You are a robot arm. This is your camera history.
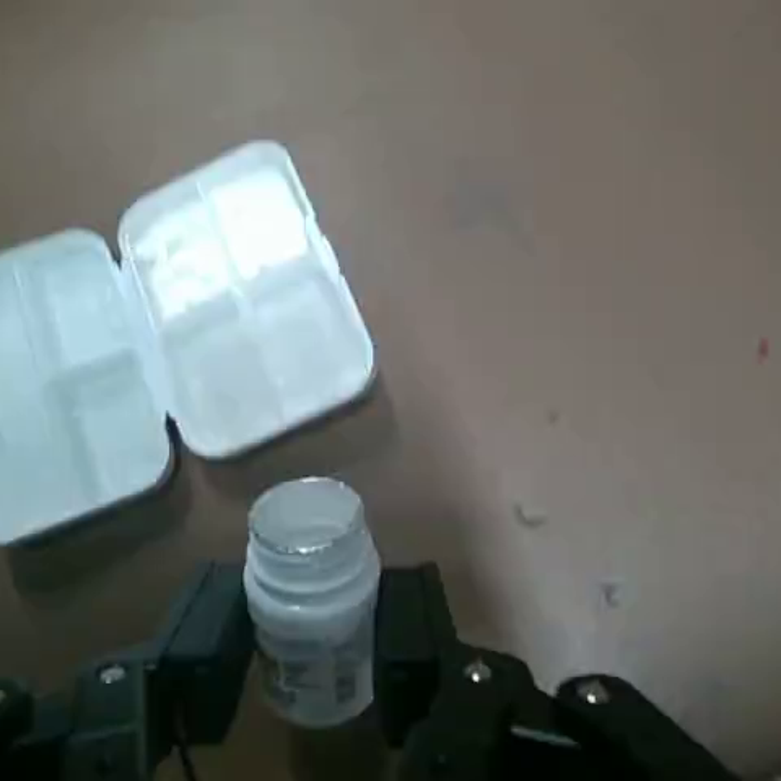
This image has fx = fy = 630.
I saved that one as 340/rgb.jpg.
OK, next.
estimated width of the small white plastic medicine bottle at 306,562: 3 centimeters
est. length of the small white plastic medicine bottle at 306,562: 6 centimeters
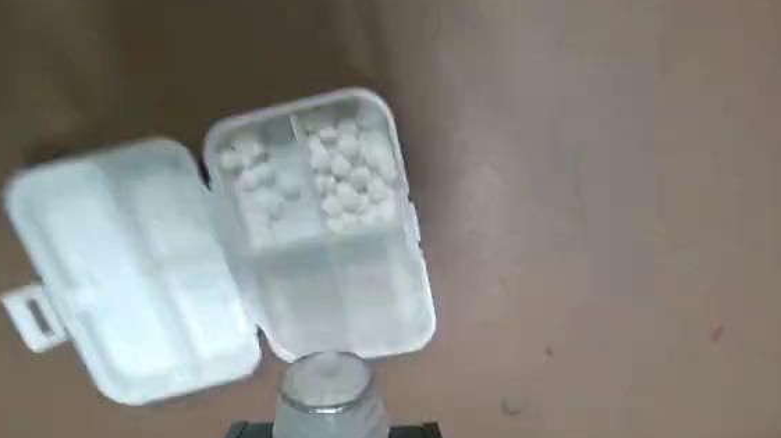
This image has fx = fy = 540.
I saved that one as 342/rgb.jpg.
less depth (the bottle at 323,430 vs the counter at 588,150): the bottle
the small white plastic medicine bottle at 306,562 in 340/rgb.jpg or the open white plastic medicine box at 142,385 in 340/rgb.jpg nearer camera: the small white plastic medicine bottle
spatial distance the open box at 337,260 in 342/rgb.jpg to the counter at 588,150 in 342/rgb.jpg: 11 centimeters
